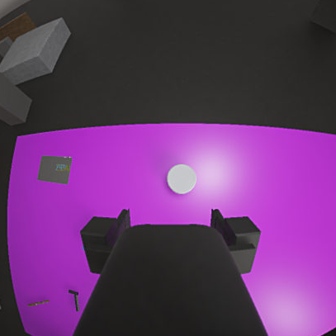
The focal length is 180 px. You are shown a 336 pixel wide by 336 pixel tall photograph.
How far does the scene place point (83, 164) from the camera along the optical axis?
0.314 meters

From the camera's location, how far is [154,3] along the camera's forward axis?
1420 millimetres

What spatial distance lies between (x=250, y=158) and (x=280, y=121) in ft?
3.285

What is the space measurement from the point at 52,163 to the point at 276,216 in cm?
44.3

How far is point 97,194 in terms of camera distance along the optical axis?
0.987 ft

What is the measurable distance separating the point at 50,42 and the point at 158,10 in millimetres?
1111

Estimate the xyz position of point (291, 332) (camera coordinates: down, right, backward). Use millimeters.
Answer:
(365, 275, -212)

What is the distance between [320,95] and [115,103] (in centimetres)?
168.6

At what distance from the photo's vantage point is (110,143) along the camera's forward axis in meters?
0.321

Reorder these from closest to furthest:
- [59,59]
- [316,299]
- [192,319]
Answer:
[192,319], [316,299], [59,59]

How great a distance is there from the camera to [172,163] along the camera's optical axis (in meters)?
0.307

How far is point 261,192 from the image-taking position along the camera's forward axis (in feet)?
0.948

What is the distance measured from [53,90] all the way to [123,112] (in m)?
0.716

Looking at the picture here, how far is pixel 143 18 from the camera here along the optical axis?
1.340m

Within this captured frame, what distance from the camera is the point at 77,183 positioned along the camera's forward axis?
30.7cm

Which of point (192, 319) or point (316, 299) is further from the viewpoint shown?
point (316, 299)

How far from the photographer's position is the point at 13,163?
0.325m

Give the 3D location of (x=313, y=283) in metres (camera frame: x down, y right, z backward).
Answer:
(0.244, 0.307, -0.238)

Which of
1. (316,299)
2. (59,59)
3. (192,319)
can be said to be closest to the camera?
(192,319)

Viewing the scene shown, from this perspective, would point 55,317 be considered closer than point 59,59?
Yes

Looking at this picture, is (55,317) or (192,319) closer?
(192,319)

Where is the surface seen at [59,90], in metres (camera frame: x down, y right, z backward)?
(-0.623, -0.874, -1.178)

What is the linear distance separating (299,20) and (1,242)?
403.6 centimetres
